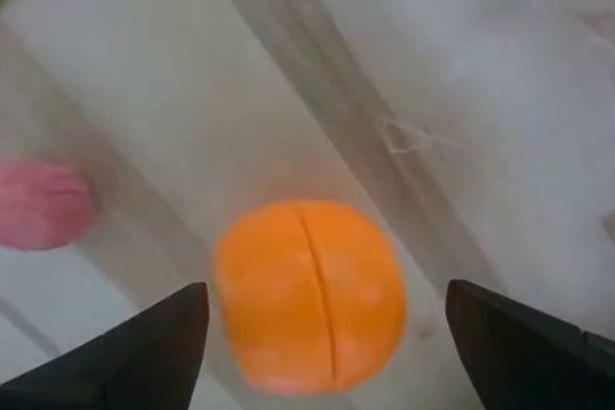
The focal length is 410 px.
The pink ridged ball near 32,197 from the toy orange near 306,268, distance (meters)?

0.078 metres

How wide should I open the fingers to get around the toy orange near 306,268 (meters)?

0.044 metres

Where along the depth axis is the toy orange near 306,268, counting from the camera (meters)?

0.093 metres

